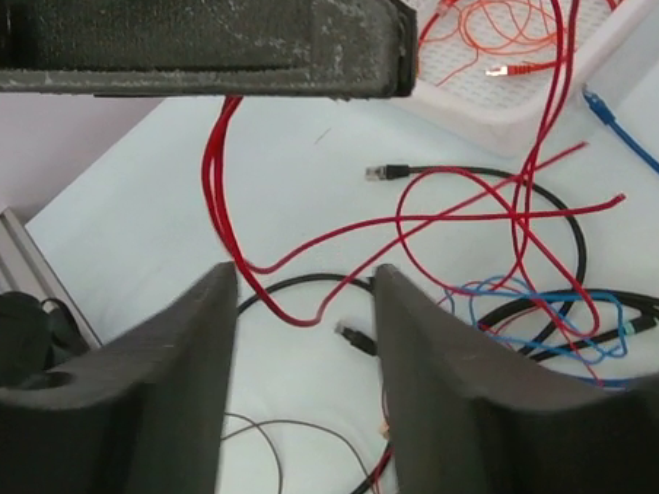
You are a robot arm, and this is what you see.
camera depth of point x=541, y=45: 0.569 meters
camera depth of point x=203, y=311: 0.107 meters
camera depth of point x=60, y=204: 0.698 meters
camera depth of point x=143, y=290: 0.585 meters
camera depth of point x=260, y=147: 0.634 meters
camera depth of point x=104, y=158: 0.716 meters
